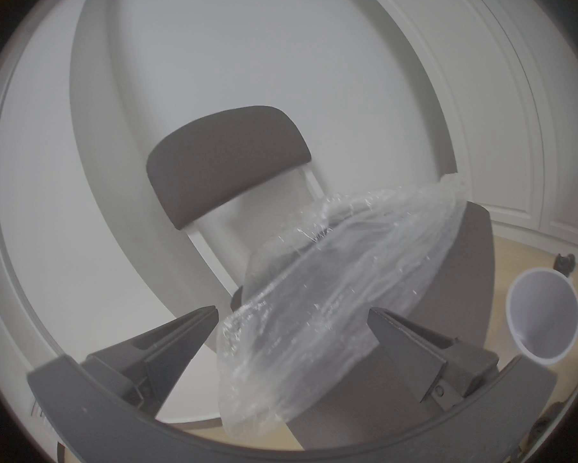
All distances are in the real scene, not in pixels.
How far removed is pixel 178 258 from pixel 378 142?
820 millimetres

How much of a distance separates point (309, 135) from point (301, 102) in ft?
0.407

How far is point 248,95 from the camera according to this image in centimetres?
43.3

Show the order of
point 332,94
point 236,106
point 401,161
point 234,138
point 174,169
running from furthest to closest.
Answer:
point 401,161 → point 332,94 → point 236,106 → point 234,138 → point 174,169

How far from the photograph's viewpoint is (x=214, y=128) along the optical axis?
0.313 m

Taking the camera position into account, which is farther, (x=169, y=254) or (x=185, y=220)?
(x=169, y=254)

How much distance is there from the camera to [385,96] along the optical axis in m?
0.556

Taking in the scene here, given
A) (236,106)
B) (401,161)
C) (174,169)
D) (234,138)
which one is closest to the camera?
(174,169)

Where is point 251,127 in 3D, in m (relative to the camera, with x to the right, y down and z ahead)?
(-0.091, -0.247, 0.351)

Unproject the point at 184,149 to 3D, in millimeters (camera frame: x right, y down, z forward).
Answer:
(-215, -167, 284)

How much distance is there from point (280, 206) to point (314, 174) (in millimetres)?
165

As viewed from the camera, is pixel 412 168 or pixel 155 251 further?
pixel 412 168

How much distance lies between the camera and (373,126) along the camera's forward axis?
572 millimetres

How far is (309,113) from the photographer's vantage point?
49.9 cm

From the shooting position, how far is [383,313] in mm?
75

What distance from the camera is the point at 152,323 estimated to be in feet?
0.768

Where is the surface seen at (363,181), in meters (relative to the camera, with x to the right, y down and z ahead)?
(0.297, -0.198, 0.614)

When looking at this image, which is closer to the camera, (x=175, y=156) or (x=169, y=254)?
(x=175, y=156)

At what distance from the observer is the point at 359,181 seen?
1.999 ft

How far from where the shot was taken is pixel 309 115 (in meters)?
0.501

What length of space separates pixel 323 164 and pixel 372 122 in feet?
1.030

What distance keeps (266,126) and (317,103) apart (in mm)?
283

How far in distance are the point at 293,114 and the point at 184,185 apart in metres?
0.427
